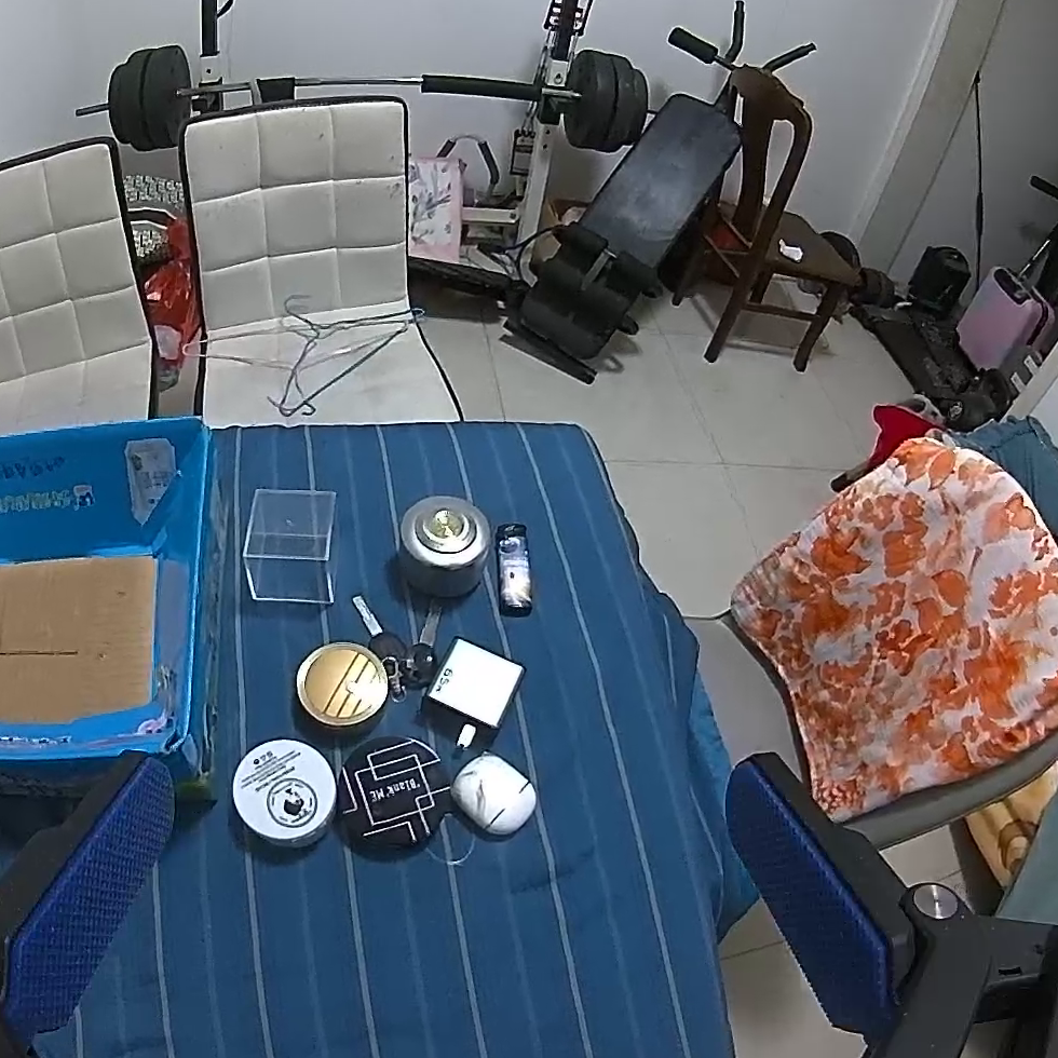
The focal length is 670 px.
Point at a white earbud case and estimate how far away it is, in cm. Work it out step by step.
Position in the image: (496, 791)
Endpoints: (468, 820), (518, 771)
Span in pixels = sqrt((518 - 468)^2 + (820 - 771)^2) = 70 px
True span ≈ 4.7 cm
Depth = focal length * true span / span in pixels = 670 * 4.7 / 70 = 45.0 cm
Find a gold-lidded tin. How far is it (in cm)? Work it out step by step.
Position in the image: (344, 687)
Endpoints: (299, 704), (385, 666)
Span in pixels = sqrt((385 - 299)^2 + (704 - 666)^2) = 94 px
True span ≈ 6.5 cm
Depth = focal length * true span / span in pixels = 670 * 6.5 / 94 = 46.3 cm
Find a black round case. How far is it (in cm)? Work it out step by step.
Position in the image: (393, 791)
Endpoints: (340, 796), (449, 796)
Span in pixels = 449 - 340 = 109 px
True span ≈ 7.0 cm
Depth = focal length * true span / span in pixels = 670 * 7.0 / 109 = 43.0 cm
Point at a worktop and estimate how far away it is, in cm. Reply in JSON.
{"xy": [369, 1000], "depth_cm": 35.1}
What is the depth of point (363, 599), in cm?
51.2
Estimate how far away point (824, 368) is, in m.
2.005
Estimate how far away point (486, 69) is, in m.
1.653
